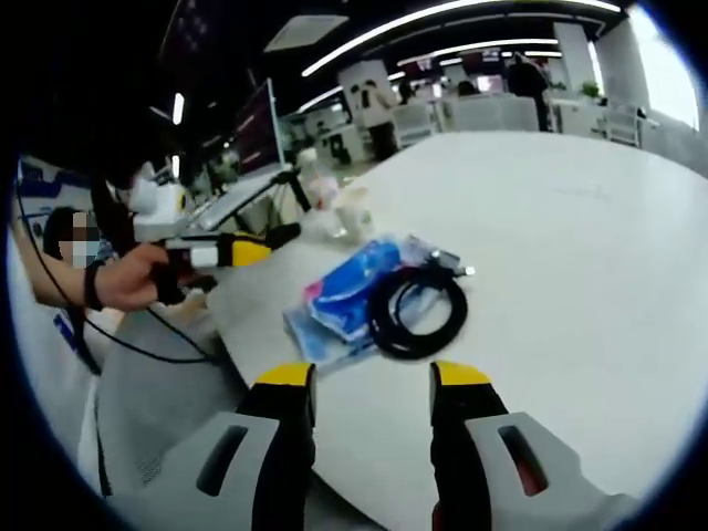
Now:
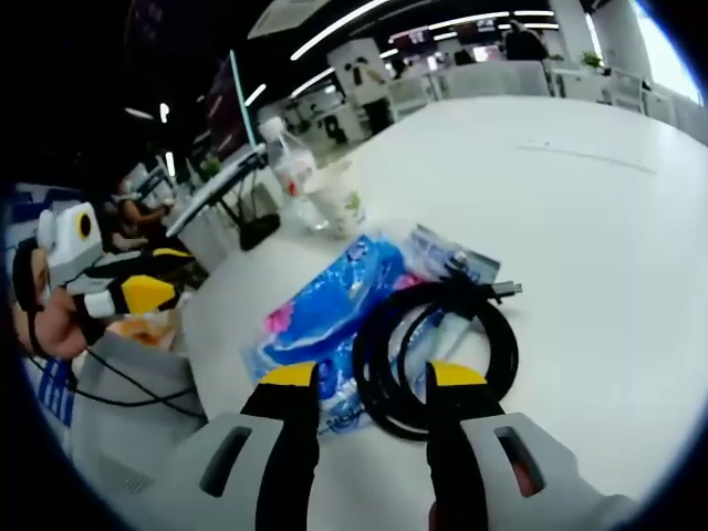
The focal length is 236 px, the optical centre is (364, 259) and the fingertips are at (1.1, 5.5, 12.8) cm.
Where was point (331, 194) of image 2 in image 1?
[352, 210]
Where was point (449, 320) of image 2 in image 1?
[427, 290]
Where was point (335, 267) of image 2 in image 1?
[354, 258]
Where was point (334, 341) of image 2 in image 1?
[354, 300]
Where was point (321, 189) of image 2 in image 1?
[346, 207]
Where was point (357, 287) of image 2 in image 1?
[370, 269]
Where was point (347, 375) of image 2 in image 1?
[362, 321]
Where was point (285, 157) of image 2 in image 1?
[317, 180]
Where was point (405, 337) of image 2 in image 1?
[398, 300]
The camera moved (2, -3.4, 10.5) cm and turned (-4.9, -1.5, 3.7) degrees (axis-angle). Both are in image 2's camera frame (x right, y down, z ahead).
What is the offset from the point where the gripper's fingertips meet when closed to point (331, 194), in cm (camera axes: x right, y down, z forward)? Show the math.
Match in image 1: (352, 210)
Lens distortion: too large to triangulate
Depth by eye ≈ 24.5 cm
Right of the camera ≈ -3.6 cm
Down from the camera ≈ -7.0 cm
From the fingertips = (right, down, depth) - fingertips = (-3.6, -7.0, 24.5) - (1.1, 5.5, 12.8) = (-4.7, -12.5, 11.7) cm
If I closed now, would that point be between the fingertips? no
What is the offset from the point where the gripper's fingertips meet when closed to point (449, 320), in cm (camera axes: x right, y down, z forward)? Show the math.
Match in image 1: (427, 290)
Lens distortion: small
With the camera's turn undone = (427, 290) rotated by (4.9, 1.5, -3.7) degrees = (434, 265)
Shift in y = 265 - 320 = -55 px
Pixels from centre = 265 - 259 = 6 px
Depth = (focal length * move down - pixels from centre * move ahead) / shift = (236 * (-3.4) - 6 * 10.5) / (-55) = (-802.4 - 63) / (-55) = -865.4 / (-55) = 15.7 cm
Right of the camera ≈ 6.1 cm
Down from the camera ≈ 4.4 cm
From the fingertips = (right, down, depth) - fingertips = (6.1, 4.4, 15.7) - (1.1, 5.5, 12.8) = (5.0, -1.1, 2.9) cm
If I closed now, would that point be between the fingertips? no
